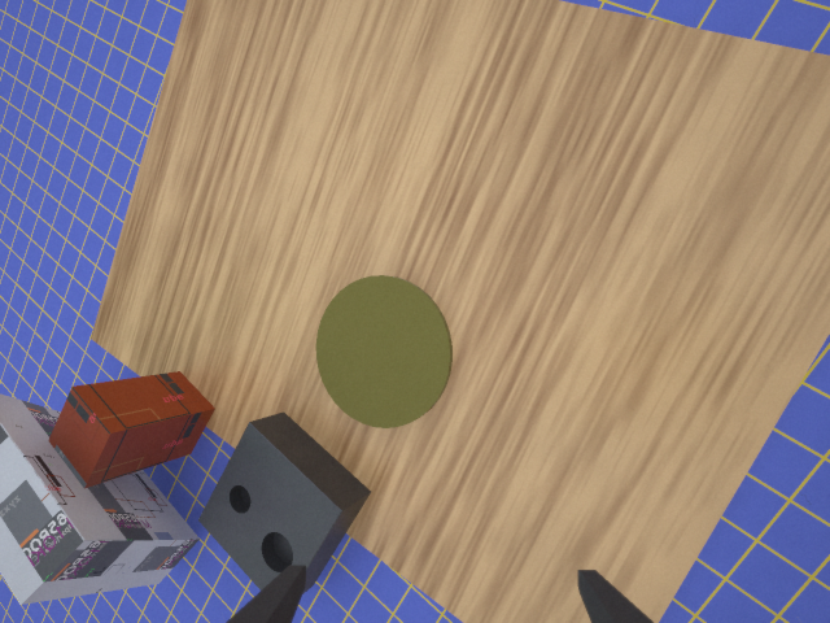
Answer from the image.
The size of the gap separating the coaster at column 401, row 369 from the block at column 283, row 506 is 2.9 cm.
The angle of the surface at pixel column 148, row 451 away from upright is 0°.
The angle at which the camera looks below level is 65°.
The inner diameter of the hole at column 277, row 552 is 2.2 cm.
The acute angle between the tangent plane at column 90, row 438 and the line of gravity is 90°.
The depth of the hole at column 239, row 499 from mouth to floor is 0.9 cm.
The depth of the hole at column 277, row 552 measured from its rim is 1.0 cm.
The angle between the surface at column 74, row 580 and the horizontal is 90°.
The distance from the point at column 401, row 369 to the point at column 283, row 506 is 10.0 cm.
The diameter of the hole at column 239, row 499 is 1.6 cm.
